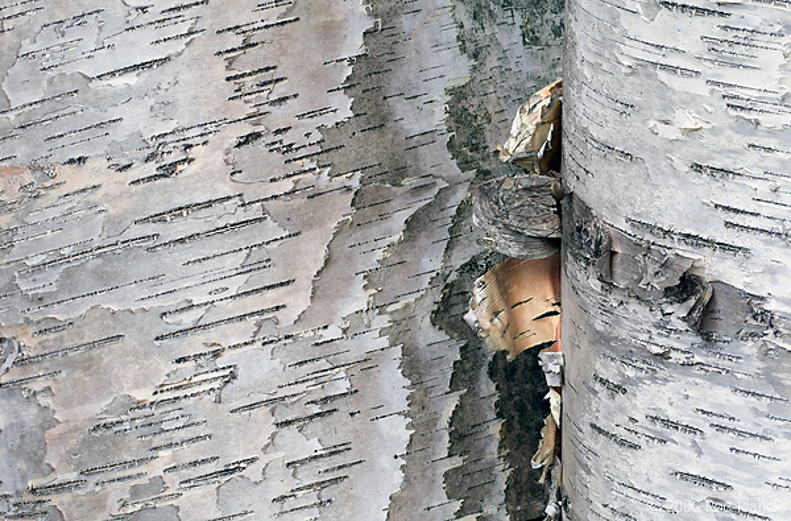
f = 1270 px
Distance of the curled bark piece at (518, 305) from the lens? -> Roughly 0.888 metres.
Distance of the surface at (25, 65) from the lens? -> Roughly 0.868 metres.
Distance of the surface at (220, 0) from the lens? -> Roughly 0.857 metres.
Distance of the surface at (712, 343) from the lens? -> Roughly 0.682 metres.
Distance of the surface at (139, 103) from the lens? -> Roughly 0.867 metres.
